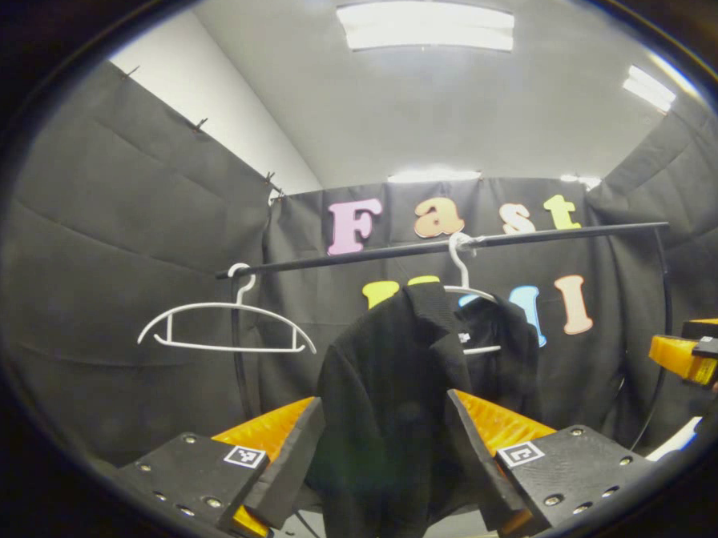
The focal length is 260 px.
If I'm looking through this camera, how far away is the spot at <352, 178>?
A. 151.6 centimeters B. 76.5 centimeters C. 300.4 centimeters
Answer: C
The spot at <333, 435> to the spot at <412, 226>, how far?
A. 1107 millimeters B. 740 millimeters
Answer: A
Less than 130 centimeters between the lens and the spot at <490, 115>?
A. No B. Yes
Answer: A
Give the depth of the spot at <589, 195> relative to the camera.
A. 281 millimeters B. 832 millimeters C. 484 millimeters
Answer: B
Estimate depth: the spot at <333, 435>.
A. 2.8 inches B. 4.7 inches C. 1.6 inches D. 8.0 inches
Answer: D
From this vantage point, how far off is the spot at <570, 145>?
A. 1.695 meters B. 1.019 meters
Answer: A
